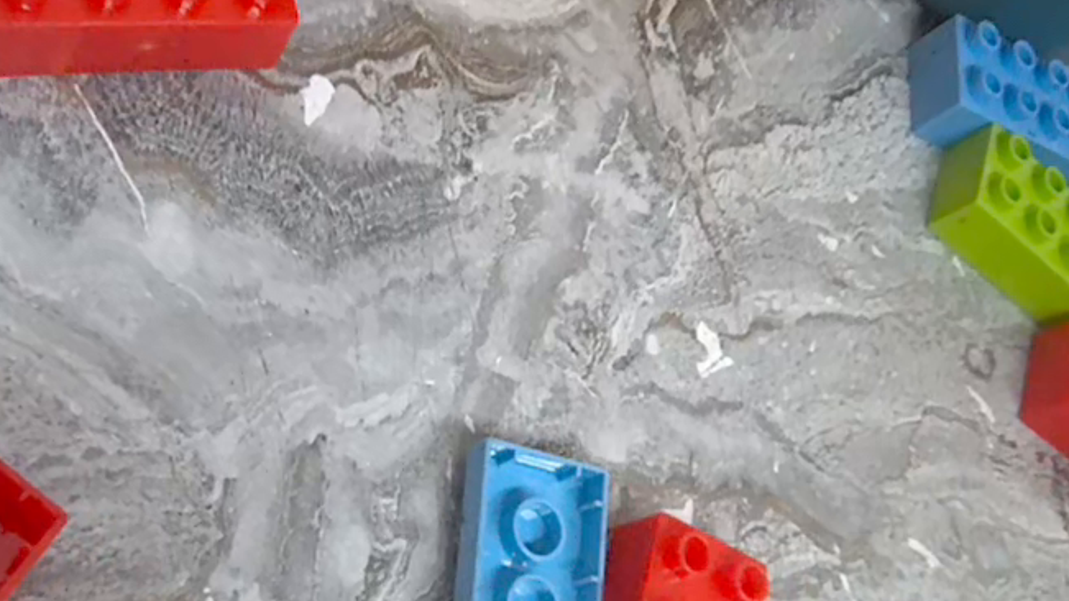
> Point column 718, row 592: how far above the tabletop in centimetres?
2
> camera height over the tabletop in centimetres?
22
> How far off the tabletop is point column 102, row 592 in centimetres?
0
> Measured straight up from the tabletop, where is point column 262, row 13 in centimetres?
2
